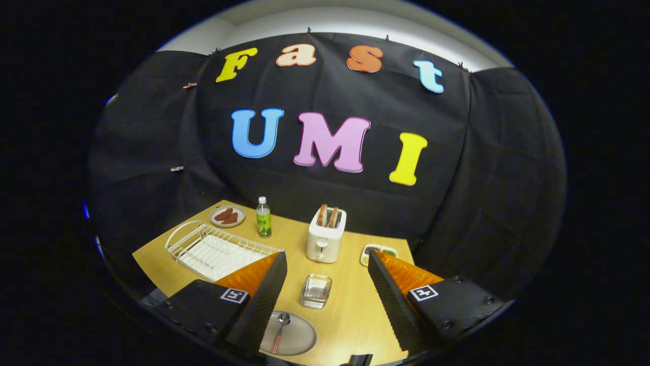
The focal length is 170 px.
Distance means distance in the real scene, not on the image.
[request] how far the spot at pixel column 322, row 261 from the spot at pixel column 235, row 159
[reply] 78.0 cm
[request] What's the distance from my viewpoint to the spot at pixel column 418, row 247?
[reply] 94.4 cm
[request] Compute the depth of the spot at pixel column 239, row 278 in camera coordinates.
[reply] 8.7 cm
[request] Camera-to-spot at pixel column 237, row 198 range?
[reply] 95.1 cm
[request] dist the spot at pixel column 229, row 143 to the spot at pixel column 377, row 233?
[reply] 106.2 cm
[request] What's the range from the camera to the spot at pixel column 377, row 233?
[reply] 91.0 cm
[request] what depth is the spot at pixel column 322, row 261 at
[reply] 55.2 cm
[request] i need the depth for the spot at pixel column 235, row 159
[reply] 84.9 cm
